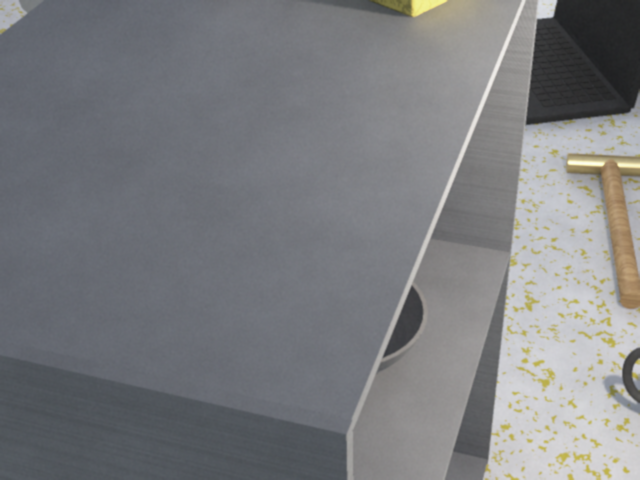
the spot at (551, 101) vs the spot at (362, 191), which is further away
the spot at (551, 101)
What's the difference between how far the spot at (436, 251) is and how far the spot at (185, 473) is from the camera?
roughly 44.4 cm
Compare the depth of the spot at (578, 54) and the spot at (455, 147). Which is farther?
the spot at (578, 54)
